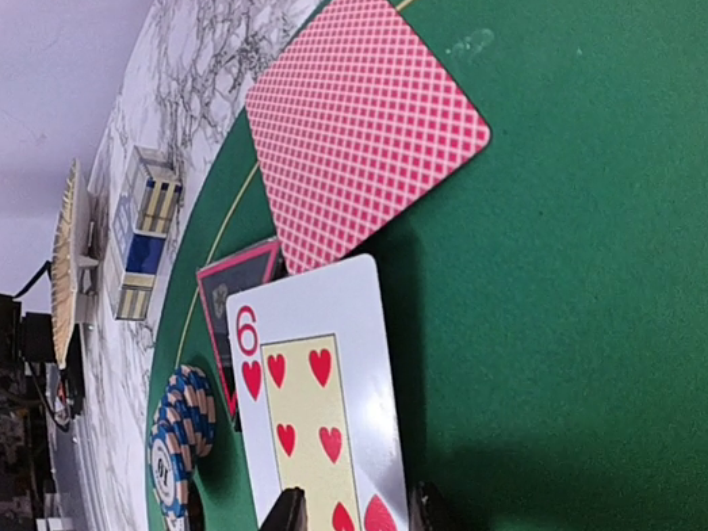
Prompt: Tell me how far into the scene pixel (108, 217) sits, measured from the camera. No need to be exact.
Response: 0.40 m

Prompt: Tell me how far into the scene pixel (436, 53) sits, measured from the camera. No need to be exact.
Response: 0.11 m

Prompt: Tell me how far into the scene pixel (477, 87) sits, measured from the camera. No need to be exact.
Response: 0.10 m

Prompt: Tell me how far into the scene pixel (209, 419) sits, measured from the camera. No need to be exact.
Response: 0.17 m

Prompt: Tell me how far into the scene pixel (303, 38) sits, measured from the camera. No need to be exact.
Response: 0.15 m

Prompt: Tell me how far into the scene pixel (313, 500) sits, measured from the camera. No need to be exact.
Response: 0.11 m

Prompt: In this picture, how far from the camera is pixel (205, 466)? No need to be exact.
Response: 0.18 m

